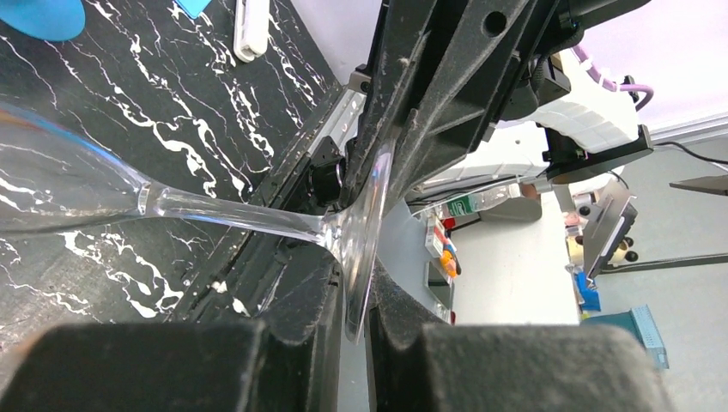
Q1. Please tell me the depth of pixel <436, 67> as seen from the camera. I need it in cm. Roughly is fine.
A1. 14 cm.

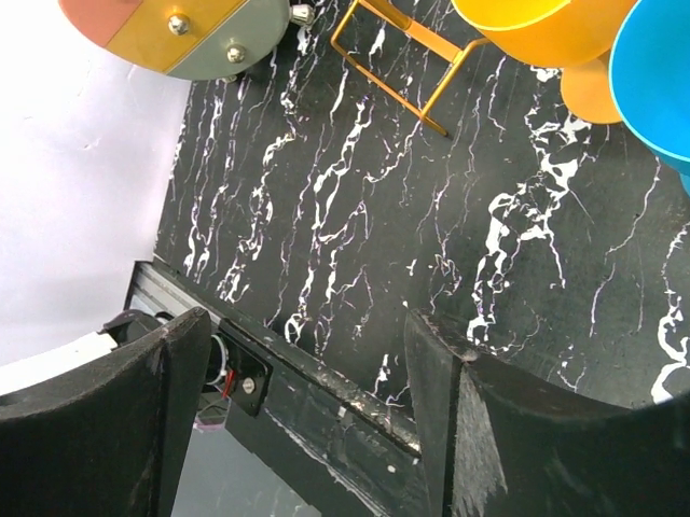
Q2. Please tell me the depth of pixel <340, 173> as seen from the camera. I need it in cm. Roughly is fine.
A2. 51 cm.

